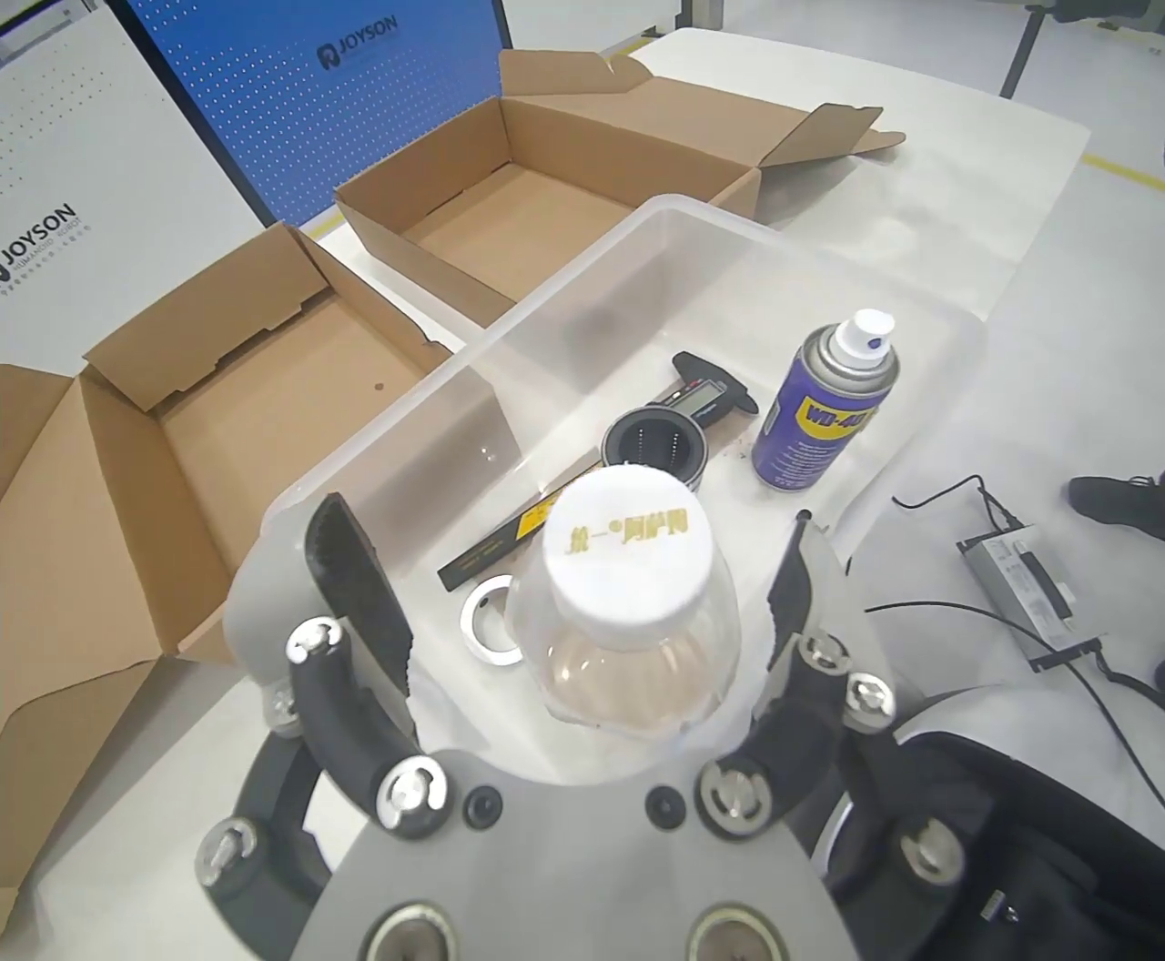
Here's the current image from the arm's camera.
**i wonder if the blue spray can at pixel 843,371 is wider than 8 centimetres**
no

**Which of the cardboard box at pixel 511,188 or the blue spray can at pixel 843,371 is the shorter distance from the camera?**
the blue spray can

